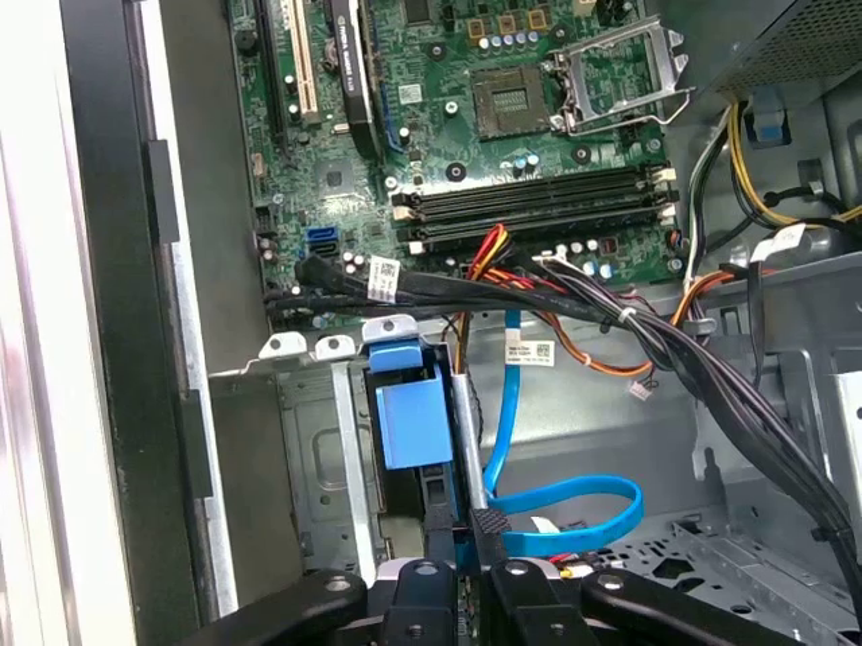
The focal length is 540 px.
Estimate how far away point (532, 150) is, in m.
0.316
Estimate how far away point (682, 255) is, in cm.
30.8
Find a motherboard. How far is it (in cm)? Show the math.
Pixel: (414, 124)
Opposite edges: (248, 145), (661, 138)
Span in pixels = √((661 - 248)² + (145 - 138)²) = 413 px
Real span ≈ 24.6 cm
Depth = focal length × real span / span in pixels = 540 × 24.6 / 413 = 32.2 cm
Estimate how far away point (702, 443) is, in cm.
26.5
